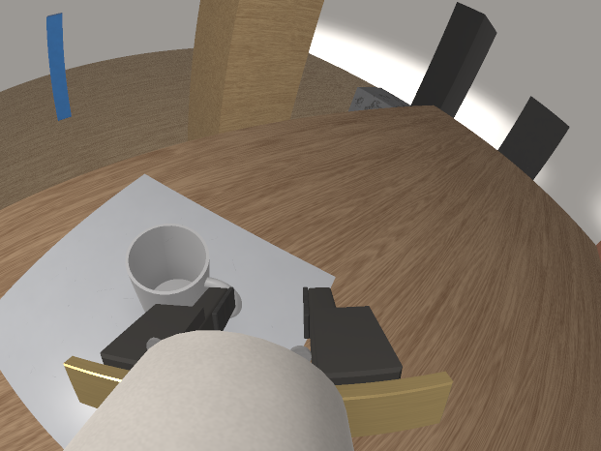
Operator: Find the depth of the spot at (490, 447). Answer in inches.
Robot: approx. 9.6 in
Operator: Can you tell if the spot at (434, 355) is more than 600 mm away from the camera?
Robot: no
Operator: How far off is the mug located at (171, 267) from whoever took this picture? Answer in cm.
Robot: approx. 30.5 cm
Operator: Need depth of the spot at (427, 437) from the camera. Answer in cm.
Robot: approx. 25.3 cm
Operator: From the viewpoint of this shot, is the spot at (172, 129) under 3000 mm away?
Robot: yes
